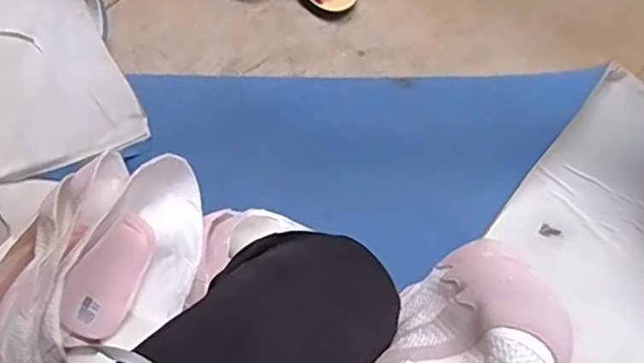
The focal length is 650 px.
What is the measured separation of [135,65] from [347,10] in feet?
1.085

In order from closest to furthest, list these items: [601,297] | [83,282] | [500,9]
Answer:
[83,282]
[601,297]
[500,9]

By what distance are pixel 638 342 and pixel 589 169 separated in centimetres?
21.7

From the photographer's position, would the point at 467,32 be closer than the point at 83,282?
No

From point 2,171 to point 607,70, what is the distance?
81.2 centimetres

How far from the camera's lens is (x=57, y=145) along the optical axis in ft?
2.832

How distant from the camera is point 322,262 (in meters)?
0.415

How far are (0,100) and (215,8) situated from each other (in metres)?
0.348

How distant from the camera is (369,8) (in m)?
1.020

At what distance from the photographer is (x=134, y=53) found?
0.951 meters

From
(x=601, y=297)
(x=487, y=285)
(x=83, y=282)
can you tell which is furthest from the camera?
(x=601, y=297)

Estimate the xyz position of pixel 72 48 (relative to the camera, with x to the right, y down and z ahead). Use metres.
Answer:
(-0.356, -0.188, 0.890)

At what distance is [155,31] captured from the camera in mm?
974

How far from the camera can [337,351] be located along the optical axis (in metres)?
0.388

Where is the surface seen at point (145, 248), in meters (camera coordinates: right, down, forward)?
(-0.173, 0.066, 0.617)

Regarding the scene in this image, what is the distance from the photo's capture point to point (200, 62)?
0.961 metres

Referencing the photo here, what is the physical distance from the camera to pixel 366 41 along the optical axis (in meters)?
0.983

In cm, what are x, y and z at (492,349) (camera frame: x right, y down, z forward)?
(9.1, 9.2, 36.3)

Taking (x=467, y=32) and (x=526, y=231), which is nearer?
(x=526, y=231)

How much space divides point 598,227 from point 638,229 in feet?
0.146

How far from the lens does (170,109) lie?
88.0cm

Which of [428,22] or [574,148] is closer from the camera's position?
[574,148]

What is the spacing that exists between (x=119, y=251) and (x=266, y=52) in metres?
0.467
